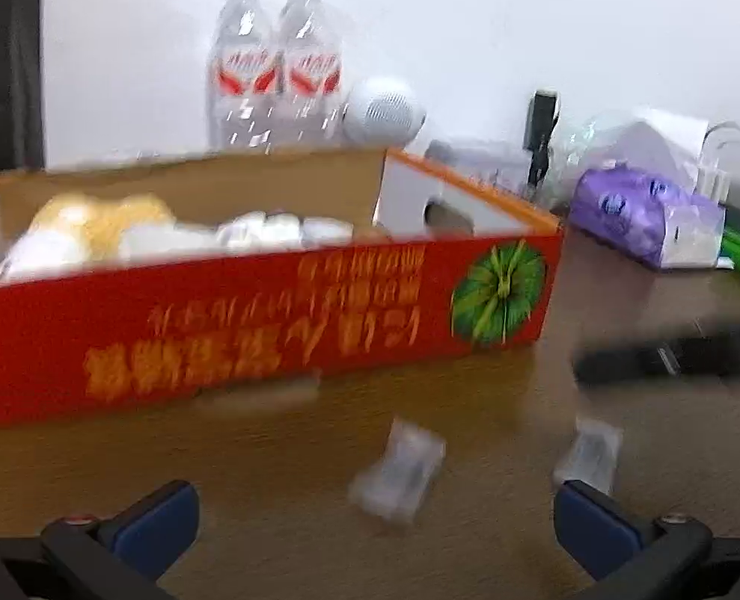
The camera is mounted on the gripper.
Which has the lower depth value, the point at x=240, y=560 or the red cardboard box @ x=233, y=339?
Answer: The point at x=240, y=560
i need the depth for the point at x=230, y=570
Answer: Approximately 15.9 cm
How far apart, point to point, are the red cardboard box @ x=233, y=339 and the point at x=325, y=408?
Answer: Approximately 5.0 cm
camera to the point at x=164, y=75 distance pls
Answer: Approximately 50.4 cm
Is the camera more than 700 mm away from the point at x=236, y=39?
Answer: No
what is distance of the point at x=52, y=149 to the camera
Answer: Approximately 48.8 cm
